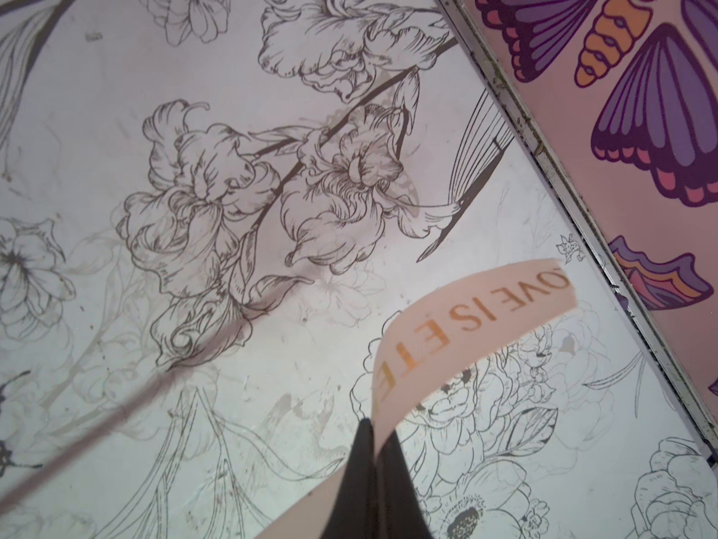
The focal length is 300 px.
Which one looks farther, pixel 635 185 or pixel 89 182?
pixel 635 185

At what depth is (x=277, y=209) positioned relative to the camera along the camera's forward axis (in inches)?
7.30

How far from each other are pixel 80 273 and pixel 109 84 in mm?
101

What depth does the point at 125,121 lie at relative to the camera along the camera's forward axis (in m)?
0.178

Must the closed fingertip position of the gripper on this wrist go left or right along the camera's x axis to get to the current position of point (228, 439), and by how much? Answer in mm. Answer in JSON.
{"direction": "left", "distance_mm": 77}

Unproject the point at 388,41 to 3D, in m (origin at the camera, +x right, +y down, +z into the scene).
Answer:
(0.020, -0.142, 0.197)

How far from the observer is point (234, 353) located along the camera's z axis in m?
0.180

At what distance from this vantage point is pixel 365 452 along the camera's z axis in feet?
0.260

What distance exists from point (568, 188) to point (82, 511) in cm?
39.0

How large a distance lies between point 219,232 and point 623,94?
27.0cm

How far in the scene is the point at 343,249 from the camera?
189 mm

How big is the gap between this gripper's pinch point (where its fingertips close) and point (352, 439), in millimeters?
102

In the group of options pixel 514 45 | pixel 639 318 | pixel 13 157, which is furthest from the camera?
pixel 639 318

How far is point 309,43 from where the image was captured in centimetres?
19.1

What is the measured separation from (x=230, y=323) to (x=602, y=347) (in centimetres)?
24.8

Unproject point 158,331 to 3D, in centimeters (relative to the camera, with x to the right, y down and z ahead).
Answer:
(-11.2, 3.2, 17.6)

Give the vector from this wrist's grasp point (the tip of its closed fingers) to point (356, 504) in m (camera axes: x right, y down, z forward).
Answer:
(-0.004, -0.003, -0.032)

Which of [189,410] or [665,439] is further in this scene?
[665,439]

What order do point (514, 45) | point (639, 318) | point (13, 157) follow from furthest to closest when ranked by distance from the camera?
point (639, 318), point (514, 45), point (13, 157)

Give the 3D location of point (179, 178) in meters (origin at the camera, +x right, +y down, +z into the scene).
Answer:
(-0.103, -0.050, 0.180)

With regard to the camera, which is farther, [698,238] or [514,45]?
[514,45]

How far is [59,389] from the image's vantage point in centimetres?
17.0

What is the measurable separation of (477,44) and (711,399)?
35.7 centimetres

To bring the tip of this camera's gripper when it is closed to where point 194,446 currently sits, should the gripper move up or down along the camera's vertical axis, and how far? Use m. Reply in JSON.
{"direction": "down", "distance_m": 0.044}

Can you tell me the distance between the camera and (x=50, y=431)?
0.553ft

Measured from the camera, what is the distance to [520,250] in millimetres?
202

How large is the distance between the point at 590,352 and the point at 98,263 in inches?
12.28
